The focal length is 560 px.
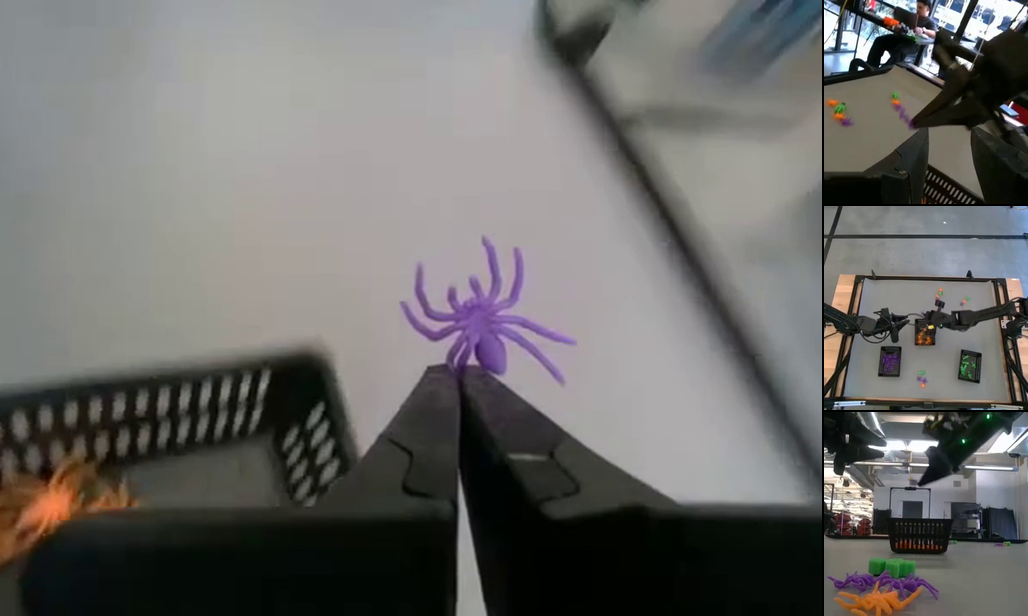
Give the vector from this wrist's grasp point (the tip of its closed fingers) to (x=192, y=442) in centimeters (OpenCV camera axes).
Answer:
(-9.1, 3.3, 10.0)

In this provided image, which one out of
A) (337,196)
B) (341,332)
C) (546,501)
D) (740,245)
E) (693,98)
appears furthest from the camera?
(693,98)

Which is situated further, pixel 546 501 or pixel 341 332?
pixel 341 332

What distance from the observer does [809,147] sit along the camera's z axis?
104.78 inches

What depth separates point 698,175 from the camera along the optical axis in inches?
84.05

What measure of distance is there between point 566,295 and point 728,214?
2082mm

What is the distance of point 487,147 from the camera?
37.4 cm

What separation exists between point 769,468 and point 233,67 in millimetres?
393

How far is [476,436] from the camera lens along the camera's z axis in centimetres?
8.3

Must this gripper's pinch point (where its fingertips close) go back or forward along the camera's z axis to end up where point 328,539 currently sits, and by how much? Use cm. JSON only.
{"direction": "back", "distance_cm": 7.6}

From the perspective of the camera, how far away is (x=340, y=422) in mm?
189

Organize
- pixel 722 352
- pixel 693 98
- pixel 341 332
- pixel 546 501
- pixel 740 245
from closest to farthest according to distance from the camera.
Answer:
pixel 546 501
pixel 341 332
pixel 722 352
pixel 740 245
pixel 693 98

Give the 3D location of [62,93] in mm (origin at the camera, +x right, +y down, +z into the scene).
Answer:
(-171, -105, 265)

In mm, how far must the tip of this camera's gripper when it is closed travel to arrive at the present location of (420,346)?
168

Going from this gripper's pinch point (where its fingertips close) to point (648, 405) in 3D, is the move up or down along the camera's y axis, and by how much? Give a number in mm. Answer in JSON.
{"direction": "down", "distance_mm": 38}

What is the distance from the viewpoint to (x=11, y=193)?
0.233 m

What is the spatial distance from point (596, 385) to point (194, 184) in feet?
0.781

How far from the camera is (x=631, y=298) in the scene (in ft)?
1.176

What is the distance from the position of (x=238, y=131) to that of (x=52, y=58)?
0.313 ft

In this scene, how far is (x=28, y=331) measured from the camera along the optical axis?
0.211 meters

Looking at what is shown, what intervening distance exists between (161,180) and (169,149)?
20mm

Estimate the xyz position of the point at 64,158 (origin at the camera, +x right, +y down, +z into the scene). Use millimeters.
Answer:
(-159, -69, 250)

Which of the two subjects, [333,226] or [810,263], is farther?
[810,263]

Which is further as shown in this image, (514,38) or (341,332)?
(514,38)

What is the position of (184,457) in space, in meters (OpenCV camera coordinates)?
(-0.086, 0.057, 0.209)

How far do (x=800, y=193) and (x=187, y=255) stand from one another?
9.222 feet

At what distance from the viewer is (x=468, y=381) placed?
0.315 ft
